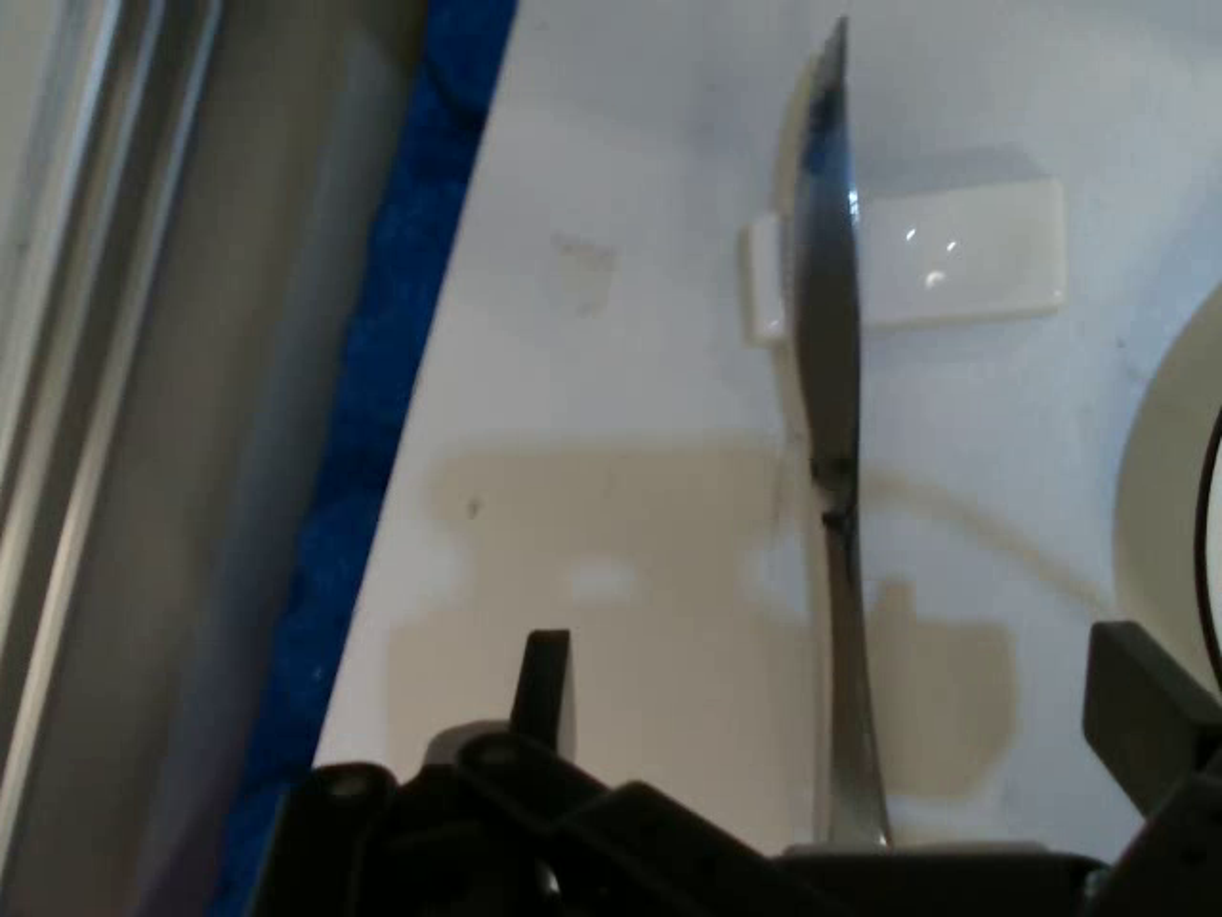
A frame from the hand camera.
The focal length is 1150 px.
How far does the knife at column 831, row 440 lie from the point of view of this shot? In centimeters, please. 28.6 cm.
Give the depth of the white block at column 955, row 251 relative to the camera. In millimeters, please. 278 mm.
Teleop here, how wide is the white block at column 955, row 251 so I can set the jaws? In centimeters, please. 3.1 cm.
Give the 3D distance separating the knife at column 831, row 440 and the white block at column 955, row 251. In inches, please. 2.1 in.
